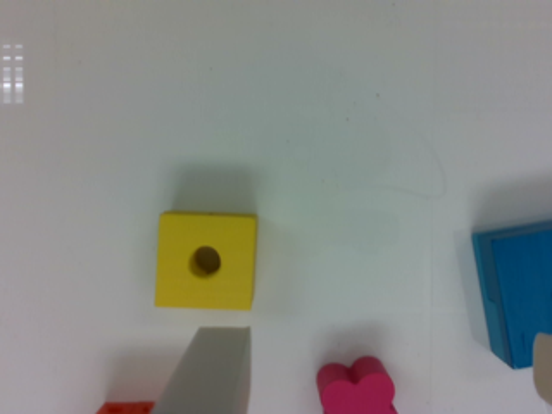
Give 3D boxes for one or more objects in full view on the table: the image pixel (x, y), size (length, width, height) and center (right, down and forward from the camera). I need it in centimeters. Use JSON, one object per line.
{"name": "yellow block with hole", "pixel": [204, 261], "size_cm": [5.0, 4.9, 3.0], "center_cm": [-3.6, 2.7, 28.8]}

